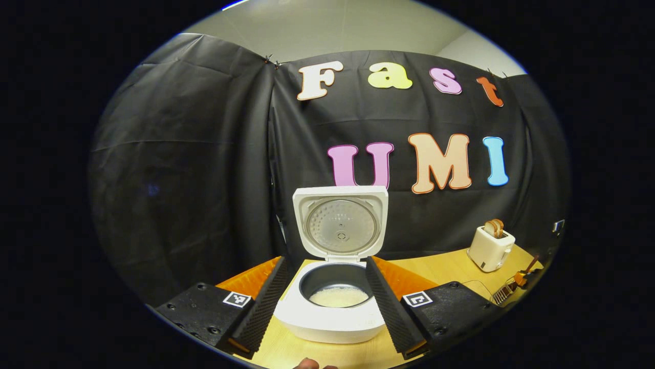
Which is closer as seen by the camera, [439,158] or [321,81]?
[439,158]

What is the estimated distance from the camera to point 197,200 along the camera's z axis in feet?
1.454

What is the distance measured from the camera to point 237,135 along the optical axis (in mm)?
600

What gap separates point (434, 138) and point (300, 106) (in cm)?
69.8

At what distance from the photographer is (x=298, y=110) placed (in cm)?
77.5

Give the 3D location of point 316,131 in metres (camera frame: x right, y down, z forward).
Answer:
(-0.057, -0.316, 0.771)

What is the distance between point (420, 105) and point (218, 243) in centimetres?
112.2

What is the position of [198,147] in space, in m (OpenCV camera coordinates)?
(-0.463, -0.165, 0.436)

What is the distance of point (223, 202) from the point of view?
0.553 metres

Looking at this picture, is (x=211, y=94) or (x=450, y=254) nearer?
(x=211, y=94)

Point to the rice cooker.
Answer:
(335,307)

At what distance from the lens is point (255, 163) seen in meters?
0.684

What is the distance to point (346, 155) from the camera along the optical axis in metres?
0.750

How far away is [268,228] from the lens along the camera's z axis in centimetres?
72.8

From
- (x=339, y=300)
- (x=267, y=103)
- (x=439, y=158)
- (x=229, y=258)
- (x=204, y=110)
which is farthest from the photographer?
(x=267, y=103)

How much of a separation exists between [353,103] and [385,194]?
1.916 ft

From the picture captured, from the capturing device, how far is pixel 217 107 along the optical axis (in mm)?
474

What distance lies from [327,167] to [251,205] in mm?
411
